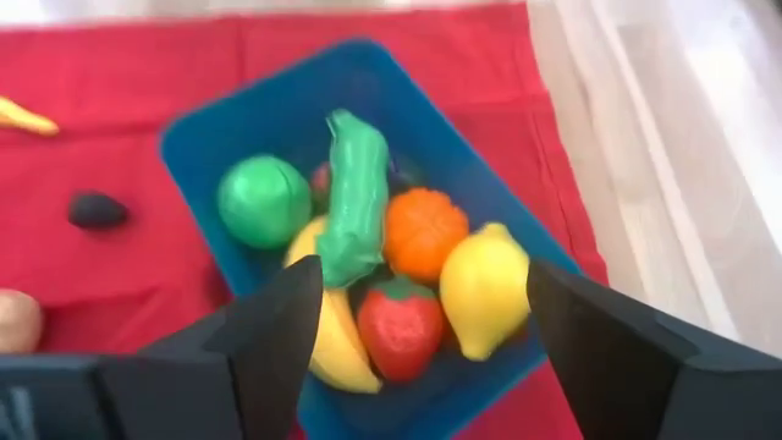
In the gripper frame, what is the left/right and up/down move toward the banana seen at x=340, y=359? Roughly is fine. Write numbers in words. Answer: three centimetres to the left and seven centimetres down
The banana seen at x=340, y=359 — how far ahead of the fingertips along the approach axis? Roughly is fine. Write numbers in words. Answer: five centimetres
